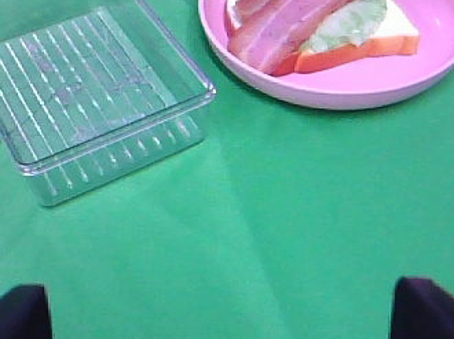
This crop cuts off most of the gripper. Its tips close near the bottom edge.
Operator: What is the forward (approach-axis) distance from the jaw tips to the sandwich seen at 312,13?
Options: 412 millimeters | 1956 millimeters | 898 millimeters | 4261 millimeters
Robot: 412 millimeters
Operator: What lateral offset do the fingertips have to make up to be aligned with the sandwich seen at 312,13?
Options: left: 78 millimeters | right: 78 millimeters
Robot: right: 78 millimeters
